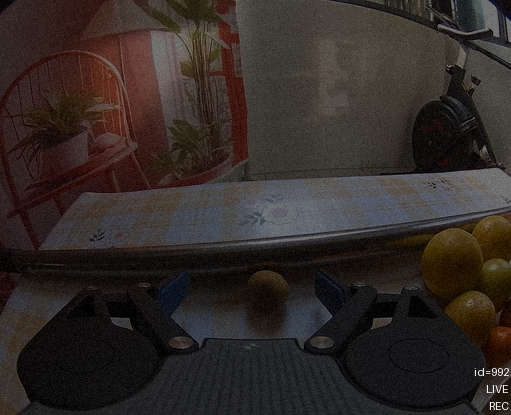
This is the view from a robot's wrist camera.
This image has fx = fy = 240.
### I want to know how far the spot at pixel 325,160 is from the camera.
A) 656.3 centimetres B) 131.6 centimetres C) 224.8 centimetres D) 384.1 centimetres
B)

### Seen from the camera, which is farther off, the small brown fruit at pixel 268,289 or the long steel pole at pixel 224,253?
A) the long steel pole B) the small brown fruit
A)

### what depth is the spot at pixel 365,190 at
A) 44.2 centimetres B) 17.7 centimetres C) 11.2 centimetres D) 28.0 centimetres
D)

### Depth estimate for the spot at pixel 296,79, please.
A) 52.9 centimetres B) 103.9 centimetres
B)

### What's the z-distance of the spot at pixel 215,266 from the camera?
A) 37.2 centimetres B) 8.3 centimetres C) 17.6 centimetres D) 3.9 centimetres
C)

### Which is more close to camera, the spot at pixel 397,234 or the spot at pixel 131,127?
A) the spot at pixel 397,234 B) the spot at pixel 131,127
A)

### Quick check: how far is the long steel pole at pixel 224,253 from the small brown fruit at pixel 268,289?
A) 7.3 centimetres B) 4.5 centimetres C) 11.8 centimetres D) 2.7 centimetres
B)

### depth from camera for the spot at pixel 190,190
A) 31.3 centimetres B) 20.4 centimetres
A)

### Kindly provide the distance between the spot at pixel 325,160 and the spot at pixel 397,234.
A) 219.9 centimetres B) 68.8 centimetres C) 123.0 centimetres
C)

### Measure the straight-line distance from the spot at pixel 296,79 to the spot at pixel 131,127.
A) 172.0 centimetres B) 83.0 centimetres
B)

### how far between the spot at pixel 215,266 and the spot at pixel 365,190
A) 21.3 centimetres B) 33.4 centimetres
A)

